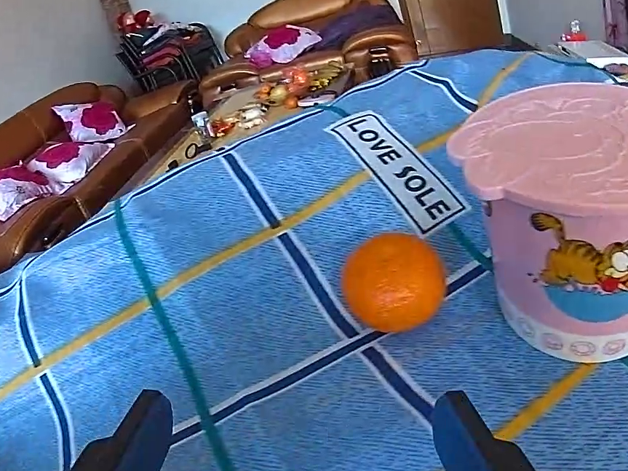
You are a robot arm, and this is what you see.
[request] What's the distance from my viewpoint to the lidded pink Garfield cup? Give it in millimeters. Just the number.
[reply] 113
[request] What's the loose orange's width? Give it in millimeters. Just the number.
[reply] 46
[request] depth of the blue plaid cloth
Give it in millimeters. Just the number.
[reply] 197
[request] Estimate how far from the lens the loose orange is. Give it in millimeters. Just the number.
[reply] 186
